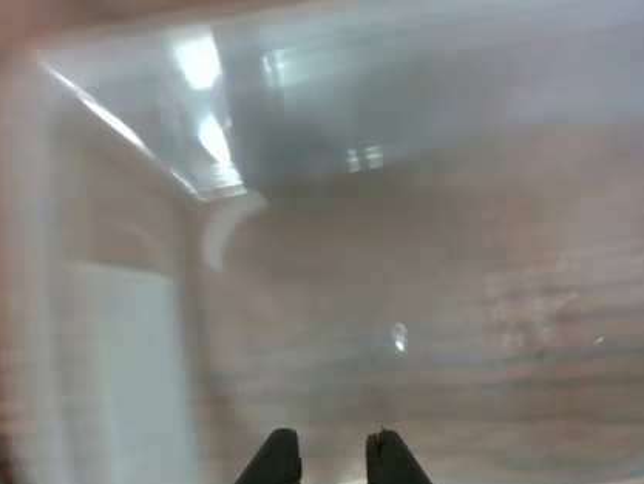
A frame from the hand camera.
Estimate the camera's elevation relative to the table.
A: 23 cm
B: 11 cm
A: 23 cm
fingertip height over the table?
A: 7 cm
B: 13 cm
B: 13 cm
